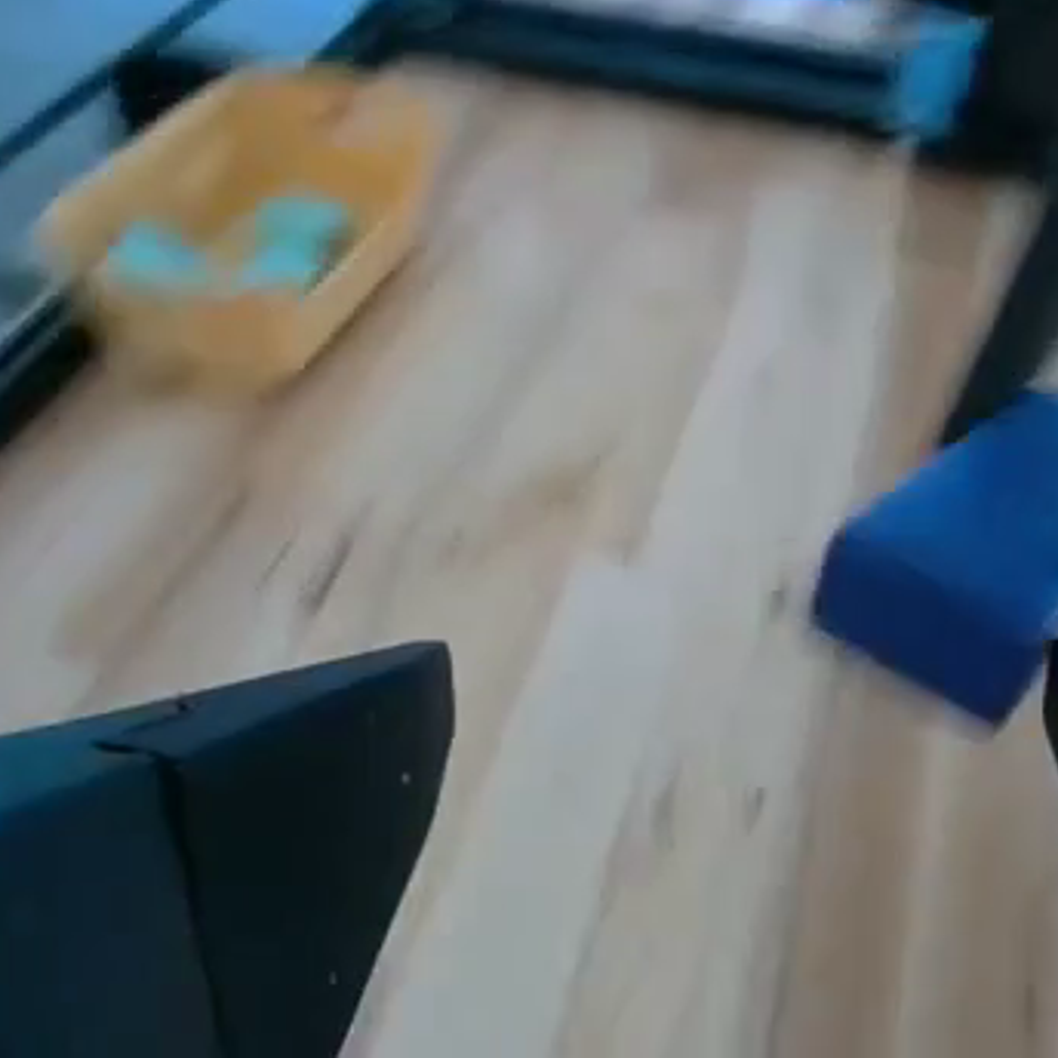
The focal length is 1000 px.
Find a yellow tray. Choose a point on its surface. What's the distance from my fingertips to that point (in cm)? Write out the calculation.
Where the fingertips would meet: pixel (751, 688), depth: about 11.0 cm
Yellow tray: pixel (318, 133), depth: about 46.7 cm
Ahead = object depth - fingertip depth = 46.7 - 11.0 = 35.7 cm
Right of the fingertips: about -17.0 cm
Down from the fingertips: about -19.8 cm
Total distance = sqrt(ahead^2 + right^2 + down^2) = sqrt(35.7^2 + (-17.0)^2 + (-19.8)^2) = 44.2 cm
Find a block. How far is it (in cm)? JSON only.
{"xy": [973, 555], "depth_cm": 11.7}
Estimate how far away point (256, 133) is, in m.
0.463
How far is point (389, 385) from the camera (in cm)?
41.3
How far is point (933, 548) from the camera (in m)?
0.116
